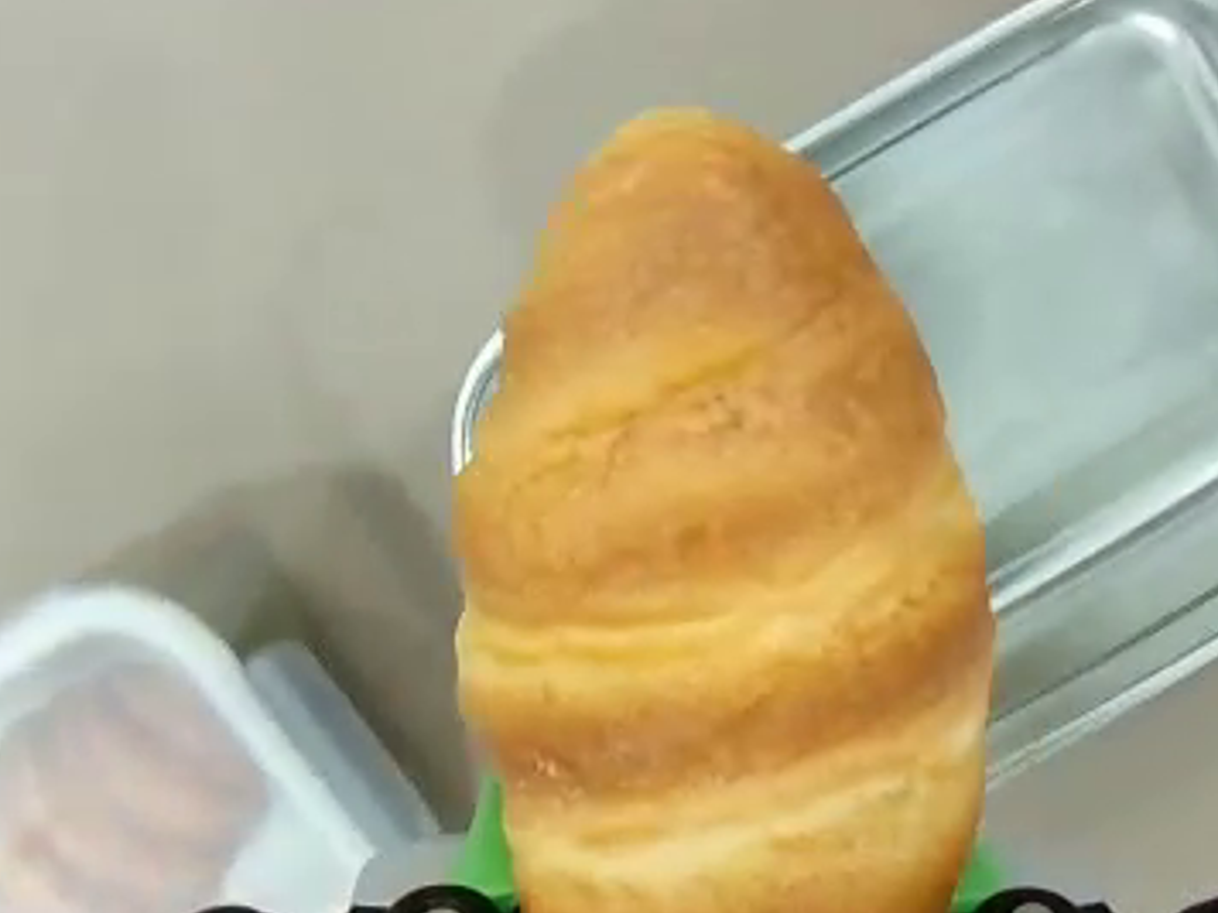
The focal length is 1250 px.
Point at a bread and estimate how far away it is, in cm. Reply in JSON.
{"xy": [730, 617], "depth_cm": 9.8}
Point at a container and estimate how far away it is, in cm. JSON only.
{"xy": [1141, 206], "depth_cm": 26.1}
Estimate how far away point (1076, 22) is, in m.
0.243
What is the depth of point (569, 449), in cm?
10.1
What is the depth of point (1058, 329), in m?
0.270
